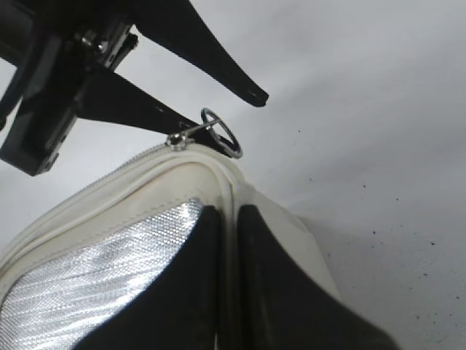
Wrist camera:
**Does the bag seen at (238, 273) lie closer than 43 mm to the tips of the claw? Reply YES or NO.**
YES.

